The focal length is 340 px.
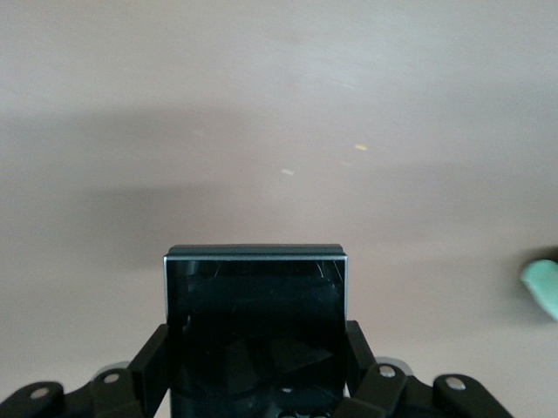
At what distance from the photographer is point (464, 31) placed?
1.079 ft

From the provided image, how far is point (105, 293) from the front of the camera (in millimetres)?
381

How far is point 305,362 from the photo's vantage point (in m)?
0.133

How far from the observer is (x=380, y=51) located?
327 millimetres

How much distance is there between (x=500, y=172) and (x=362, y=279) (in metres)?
0.200

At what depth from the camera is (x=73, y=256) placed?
36.2 cm

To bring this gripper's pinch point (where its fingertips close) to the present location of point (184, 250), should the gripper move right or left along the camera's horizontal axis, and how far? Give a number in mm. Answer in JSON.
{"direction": "left", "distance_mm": 28}

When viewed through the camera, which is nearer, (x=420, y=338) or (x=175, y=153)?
(x=175, y=153)

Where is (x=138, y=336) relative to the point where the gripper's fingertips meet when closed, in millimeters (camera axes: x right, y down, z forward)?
(-162, 93, 241)

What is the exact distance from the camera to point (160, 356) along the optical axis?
132mm

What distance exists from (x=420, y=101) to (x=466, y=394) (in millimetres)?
315

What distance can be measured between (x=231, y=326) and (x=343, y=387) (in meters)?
0.051

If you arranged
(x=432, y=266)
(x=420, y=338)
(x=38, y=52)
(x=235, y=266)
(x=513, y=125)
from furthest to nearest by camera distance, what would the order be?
(x=420, y=338)
(x=432, y=266)
(x=513, y=125)
(x=38, y=52)
(x=235, y=266)

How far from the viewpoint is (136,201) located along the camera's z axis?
350 mm

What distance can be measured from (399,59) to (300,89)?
0.337ft

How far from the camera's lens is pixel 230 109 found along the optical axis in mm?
330

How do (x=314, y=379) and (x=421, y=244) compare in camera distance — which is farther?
(x=421, y=244)

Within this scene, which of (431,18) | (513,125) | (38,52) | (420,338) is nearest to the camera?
(38,52)

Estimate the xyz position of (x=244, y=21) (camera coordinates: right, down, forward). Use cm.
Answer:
(-3.3, -17.3, 30.6)

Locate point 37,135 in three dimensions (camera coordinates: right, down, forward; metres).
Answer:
(-0.233, -0.072, 0.319)

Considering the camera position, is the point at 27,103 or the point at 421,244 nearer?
the point at 27,103

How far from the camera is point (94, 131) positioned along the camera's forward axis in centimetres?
32.3

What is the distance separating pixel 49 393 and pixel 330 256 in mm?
100

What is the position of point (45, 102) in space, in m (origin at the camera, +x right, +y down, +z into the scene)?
(-0.219, -0.101, 0.310)

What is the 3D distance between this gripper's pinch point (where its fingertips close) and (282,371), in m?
0.033

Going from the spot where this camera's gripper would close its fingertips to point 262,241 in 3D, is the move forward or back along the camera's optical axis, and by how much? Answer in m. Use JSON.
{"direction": "forward", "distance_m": 0.217}

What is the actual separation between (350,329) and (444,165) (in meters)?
0.295
